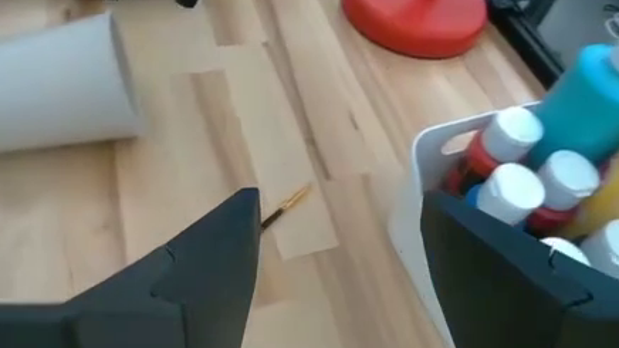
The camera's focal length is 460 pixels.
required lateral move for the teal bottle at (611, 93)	Right.
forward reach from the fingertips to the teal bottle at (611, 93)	0.13 m.
